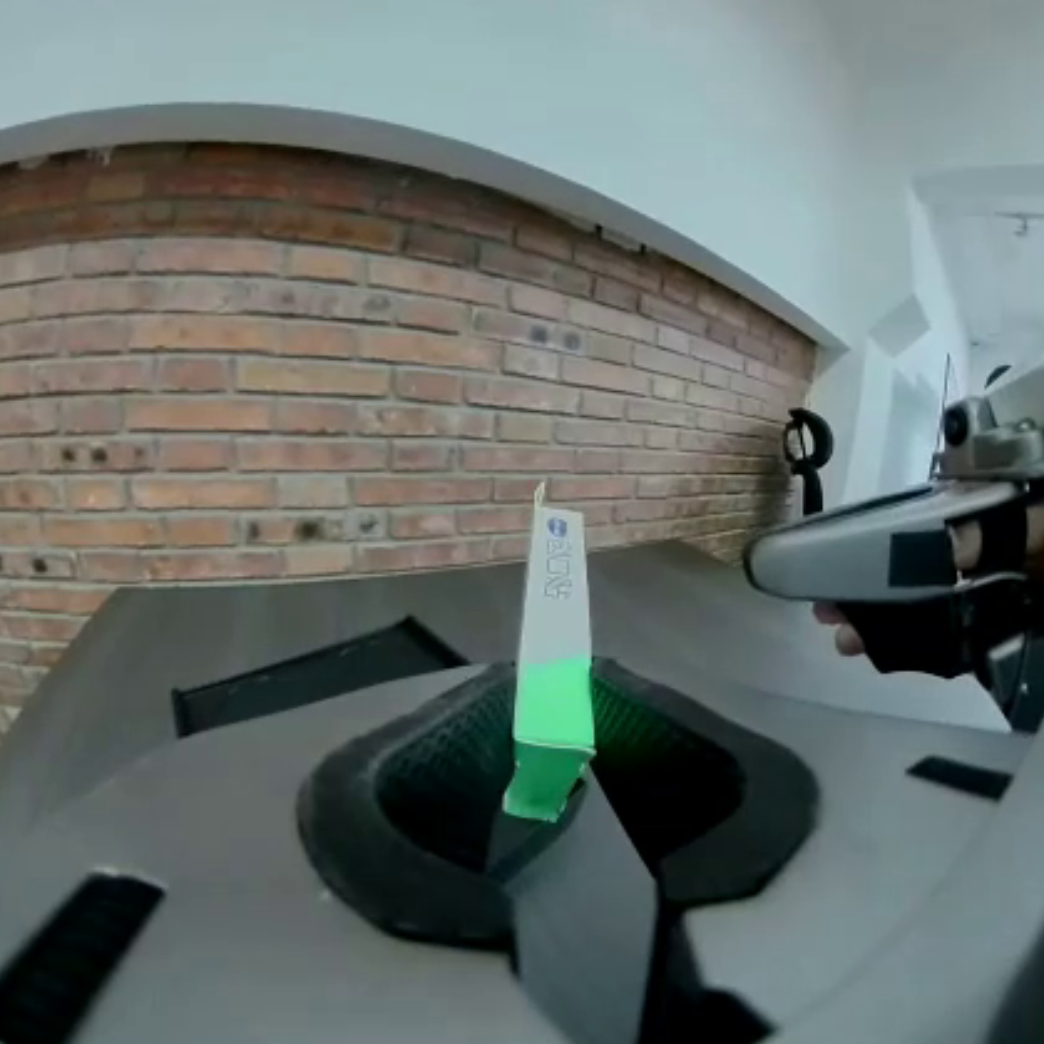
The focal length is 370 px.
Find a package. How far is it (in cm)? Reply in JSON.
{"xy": [555, 652], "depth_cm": 10.9}
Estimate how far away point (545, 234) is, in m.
0.63
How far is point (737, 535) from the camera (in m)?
1.15
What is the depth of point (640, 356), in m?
0.80
